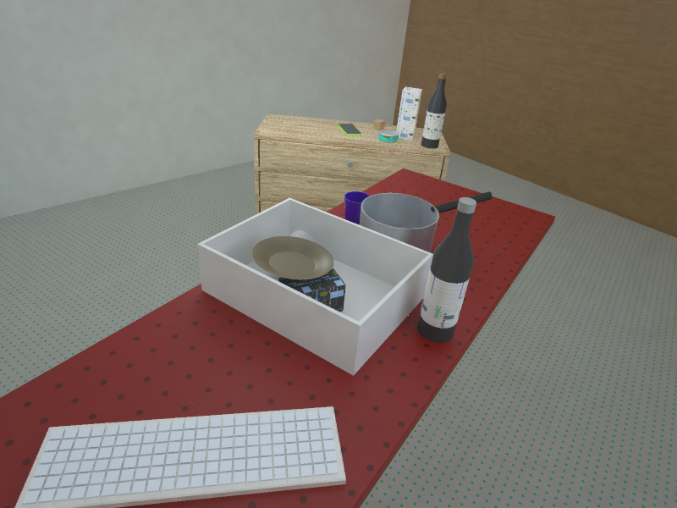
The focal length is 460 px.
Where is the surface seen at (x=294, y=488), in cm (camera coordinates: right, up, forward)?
(-6.3, -33.1, 65.6)

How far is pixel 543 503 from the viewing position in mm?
1488

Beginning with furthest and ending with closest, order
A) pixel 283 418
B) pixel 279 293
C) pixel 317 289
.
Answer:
pixel 317 289
pixel 279 293
pixel 283 418

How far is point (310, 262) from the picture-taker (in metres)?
1.011

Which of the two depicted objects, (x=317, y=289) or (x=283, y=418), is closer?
(x=283, y=418)

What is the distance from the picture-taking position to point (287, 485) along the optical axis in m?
0.651

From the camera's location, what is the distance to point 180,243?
2.611 metres

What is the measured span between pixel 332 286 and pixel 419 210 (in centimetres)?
43.0

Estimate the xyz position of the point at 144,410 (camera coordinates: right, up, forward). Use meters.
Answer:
(-0.315, -0.253, 0.752)

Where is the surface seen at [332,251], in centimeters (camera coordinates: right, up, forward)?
(-1.6, 0.7, 115.8)

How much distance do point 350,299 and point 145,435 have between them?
1.625 ft

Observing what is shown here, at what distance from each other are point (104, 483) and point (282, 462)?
0.241 m

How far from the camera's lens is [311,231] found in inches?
46.10

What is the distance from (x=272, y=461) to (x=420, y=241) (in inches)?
25.01

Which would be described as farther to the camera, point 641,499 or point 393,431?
point 641,499

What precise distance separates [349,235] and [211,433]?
55.5cm

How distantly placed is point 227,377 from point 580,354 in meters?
1.830

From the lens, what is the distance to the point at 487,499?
1485mm

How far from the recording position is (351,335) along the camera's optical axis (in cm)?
80.8

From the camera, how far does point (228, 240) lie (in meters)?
1.029

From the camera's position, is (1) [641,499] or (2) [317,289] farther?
(1) [641,499]

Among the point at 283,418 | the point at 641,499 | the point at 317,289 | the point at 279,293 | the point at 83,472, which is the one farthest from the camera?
the point at 641,499

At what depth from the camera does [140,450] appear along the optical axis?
0.677 metres
